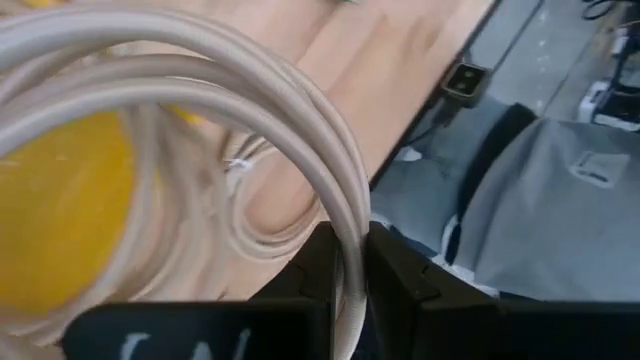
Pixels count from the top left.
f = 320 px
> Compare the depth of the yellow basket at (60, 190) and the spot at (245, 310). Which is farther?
The yellow basket at (60, 190)
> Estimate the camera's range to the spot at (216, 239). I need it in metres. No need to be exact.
0.29 metres
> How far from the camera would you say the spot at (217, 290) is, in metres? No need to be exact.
0.32 metres
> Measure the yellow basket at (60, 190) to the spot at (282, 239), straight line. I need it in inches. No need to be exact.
8 inches
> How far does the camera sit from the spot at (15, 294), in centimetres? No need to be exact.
20 centimetres
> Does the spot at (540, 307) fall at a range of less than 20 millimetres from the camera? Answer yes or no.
No
